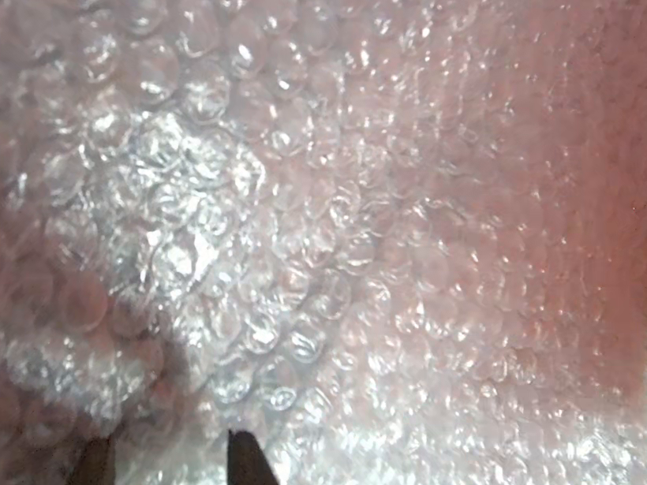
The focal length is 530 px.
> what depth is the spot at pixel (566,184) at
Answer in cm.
18.5 centimetres
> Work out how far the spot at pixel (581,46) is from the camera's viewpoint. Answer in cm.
18.2 centimetres
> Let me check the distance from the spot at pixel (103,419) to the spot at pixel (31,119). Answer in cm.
5.2 centimetres
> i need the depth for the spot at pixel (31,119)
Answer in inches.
3.0 inches
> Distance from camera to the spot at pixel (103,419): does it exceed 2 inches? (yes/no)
yes
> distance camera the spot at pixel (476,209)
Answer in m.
0.158 metres
